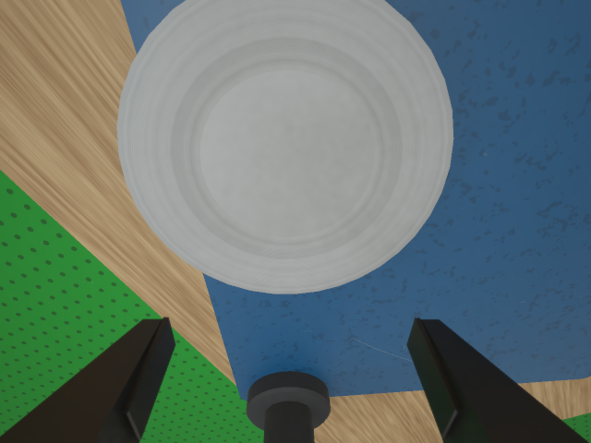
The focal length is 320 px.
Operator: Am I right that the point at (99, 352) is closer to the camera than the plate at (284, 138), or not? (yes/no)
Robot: No.
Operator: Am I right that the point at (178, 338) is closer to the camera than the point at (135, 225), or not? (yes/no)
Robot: No.
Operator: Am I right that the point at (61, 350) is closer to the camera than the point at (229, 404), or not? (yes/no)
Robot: Yes.
